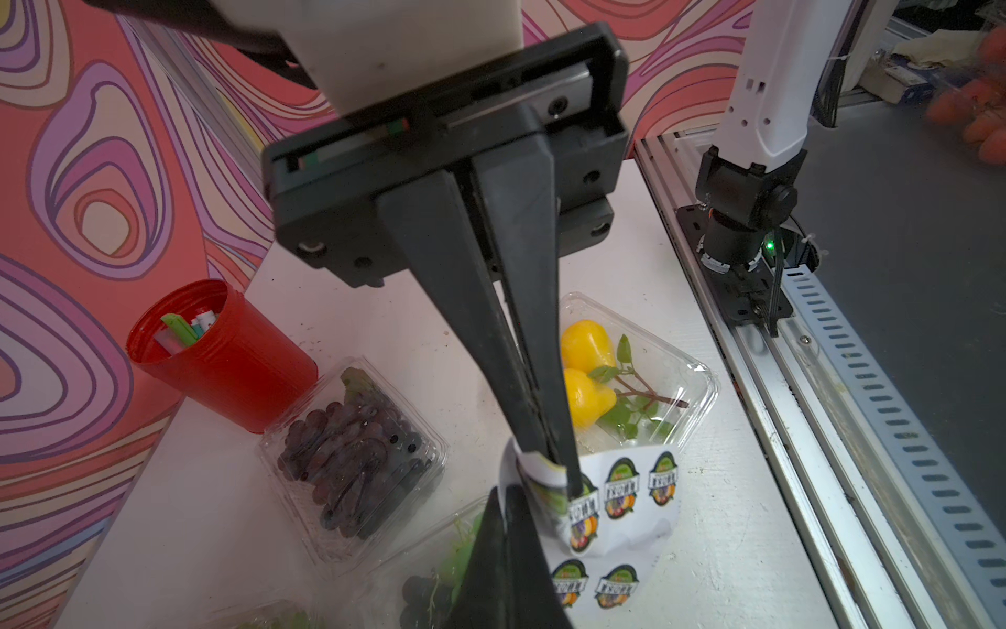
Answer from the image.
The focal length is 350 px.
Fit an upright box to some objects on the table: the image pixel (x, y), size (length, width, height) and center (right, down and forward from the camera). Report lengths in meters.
1. clear plastic container: [349, 461], [0.213, 0.155, 0.072], [-0.172, 0.133, 0.372] m

